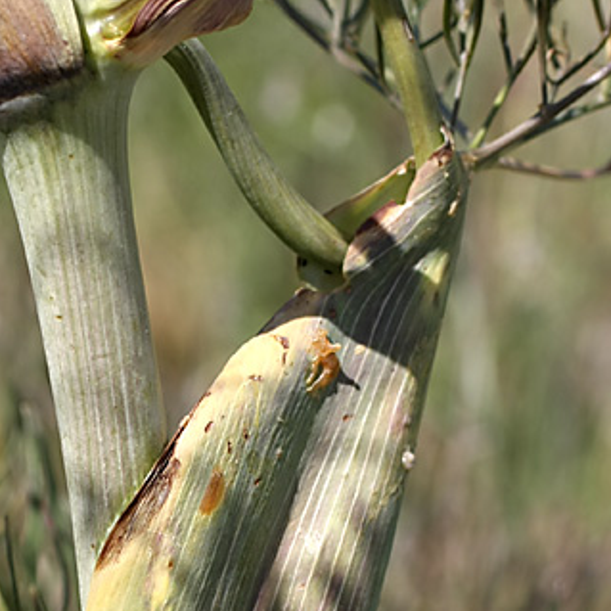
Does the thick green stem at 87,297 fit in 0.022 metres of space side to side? Yep
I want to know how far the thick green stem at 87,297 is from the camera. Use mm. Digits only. 212
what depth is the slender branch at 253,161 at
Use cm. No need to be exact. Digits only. 21
